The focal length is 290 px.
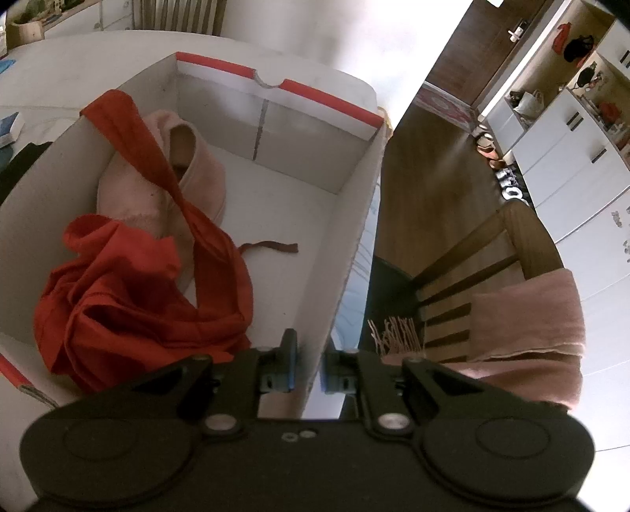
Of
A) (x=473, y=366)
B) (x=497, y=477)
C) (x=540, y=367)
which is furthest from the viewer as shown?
(x=473, y=366)

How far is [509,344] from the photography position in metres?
0.361

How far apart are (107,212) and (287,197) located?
16.8 cm

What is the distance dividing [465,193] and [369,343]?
1504mm

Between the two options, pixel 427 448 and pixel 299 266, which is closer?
pixel 427 448

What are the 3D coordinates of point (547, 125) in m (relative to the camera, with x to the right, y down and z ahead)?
(1.715, -1.047, 1.457)

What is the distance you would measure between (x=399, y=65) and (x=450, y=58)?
5.684 feet

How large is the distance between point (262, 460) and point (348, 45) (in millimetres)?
1298

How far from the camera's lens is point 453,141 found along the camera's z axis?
76.48 inches

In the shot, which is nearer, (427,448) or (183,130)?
(427,448)

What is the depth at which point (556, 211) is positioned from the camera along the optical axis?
53.95 inches

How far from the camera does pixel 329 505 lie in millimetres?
34

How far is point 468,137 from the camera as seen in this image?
2.086m

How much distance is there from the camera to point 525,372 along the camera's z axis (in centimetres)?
30.7

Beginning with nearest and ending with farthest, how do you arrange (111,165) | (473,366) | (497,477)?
(497,477)
(111,165)
(473,366)

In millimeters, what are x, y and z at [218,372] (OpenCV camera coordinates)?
(-29, 32, 83)

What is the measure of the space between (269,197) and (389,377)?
23.2 centimetres

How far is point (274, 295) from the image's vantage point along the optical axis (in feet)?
0.787

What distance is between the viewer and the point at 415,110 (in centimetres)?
199.9

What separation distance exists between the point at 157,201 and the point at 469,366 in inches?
17.02

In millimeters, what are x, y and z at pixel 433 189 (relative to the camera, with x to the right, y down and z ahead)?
(696, -459, 1571)

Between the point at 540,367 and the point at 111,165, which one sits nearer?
the point at 111,165

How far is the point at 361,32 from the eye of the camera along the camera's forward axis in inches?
34.13
